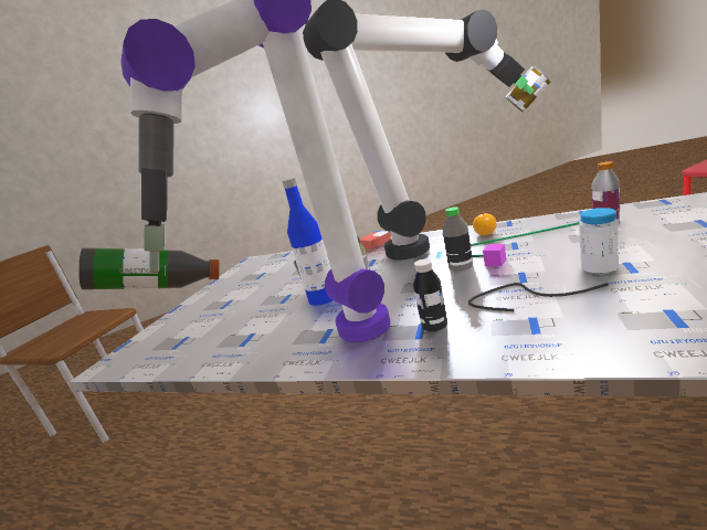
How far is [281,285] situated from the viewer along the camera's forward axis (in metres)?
1.12

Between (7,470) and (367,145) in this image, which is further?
(7,470)

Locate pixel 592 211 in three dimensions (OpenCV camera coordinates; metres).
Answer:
(0.460, -0.103, 0.734)

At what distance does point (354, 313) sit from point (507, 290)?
12.42 inches

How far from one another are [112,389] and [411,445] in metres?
0.93

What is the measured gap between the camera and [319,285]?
0.90 metres

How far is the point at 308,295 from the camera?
3.033 feet

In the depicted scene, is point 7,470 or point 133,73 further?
point 7,470

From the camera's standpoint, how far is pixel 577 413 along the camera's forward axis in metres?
1.26

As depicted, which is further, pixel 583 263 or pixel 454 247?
pixel 454 247

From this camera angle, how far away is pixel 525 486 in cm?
107.1

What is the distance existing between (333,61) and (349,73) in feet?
0.15

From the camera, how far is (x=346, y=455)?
132.2 cm

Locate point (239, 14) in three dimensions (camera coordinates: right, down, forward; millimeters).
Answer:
(-158, -345, 526)

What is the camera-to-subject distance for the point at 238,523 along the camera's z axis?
117.6 cm

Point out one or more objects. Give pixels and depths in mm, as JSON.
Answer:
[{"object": "bottle", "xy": [607, 189], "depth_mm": 913}, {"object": "can", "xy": [534, 83], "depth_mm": 1123}, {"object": "box", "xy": [375, 239], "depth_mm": 1228}, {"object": "block", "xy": [494, 255], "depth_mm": 882}]

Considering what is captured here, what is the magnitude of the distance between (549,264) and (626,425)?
72.7 centimetres

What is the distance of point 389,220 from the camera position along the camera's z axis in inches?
41.53
